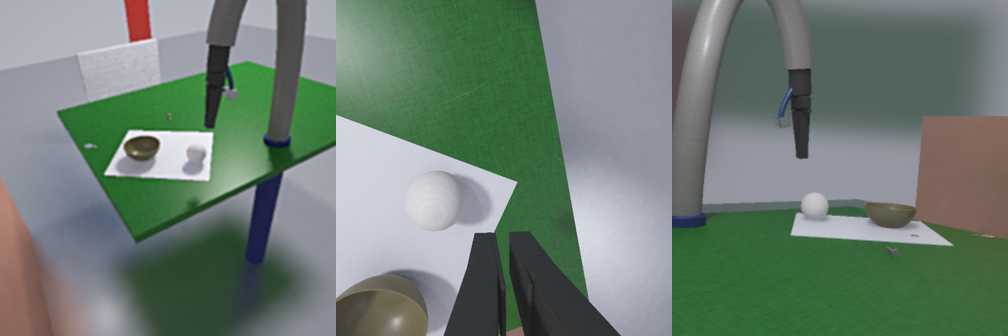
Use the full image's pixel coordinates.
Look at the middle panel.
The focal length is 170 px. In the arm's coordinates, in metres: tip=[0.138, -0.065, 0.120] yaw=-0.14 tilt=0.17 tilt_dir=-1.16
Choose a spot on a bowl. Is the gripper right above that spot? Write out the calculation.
Bowl: at (377, 309)
Going straight down, the gripper lands at: (478, 171)
Offset right in the picture ≈ -0.158 m
Offset up in the picture ≈ -0.209 m
Picture right, in the arm's axes = (cos(yaw), sin(yaw)) = (cos(-0.14), sin(-0.14)) = (0.990, -0.140)
Picture up, in the arm's axes = (-sin(yaw), cos(yaw)) = (0.140, 0.990)
Move = offset right × picture right + offset up × picture up = -0.158 × (0.990, -0.140) + (-0.209) × (0.140, 0.990) = (-0.186, -0.185) m
New position = tip + move = (0.138, -0.065) + (-0.186, -0.185) = (-0.048, -0.250) m
Distance to move = √((-0.186)² + (-0.185)²) = 0.262 m
Lined up (within 0.02 m)? 0.262 ≥ 0.02, so no
